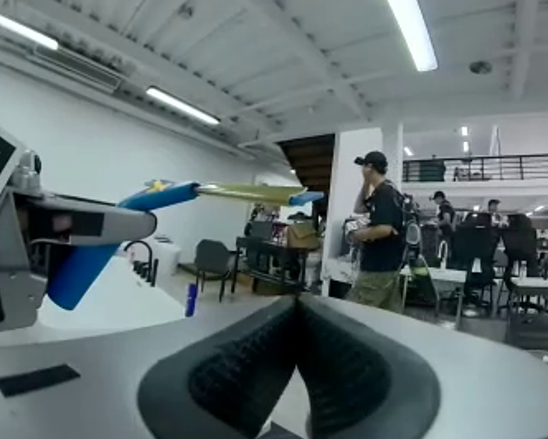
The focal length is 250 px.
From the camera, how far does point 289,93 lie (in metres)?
2.911

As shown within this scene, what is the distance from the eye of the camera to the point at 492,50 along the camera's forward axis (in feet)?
5.120

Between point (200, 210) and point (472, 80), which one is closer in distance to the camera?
point (472, 80)

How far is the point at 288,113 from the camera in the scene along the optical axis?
3946 millimetres

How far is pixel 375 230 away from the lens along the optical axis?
1734 millimetres

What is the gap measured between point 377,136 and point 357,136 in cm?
90.5

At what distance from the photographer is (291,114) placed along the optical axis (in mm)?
4005

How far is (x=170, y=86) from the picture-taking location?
3.455 m

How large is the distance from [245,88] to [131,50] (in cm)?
161.6

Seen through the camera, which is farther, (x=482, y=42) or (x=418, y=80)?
(x=418, y=80)

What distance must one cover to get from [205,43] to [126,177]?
279.2 cm

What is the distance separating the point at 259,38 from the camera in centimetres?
219.5

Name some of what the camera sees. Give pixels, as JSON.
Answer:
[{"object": "squeegee", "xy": [88, 271]}]

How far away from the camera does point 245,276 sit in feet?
15.660

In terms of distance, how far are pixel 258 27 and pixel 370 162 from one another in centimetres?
174.0

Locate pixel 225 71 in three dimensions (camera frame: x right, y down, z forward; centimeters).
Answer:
(-68.3, -192.4, 291.5)

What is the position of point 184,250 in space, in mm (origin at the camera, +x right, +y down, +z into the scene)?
(-1843, 656, 5103)
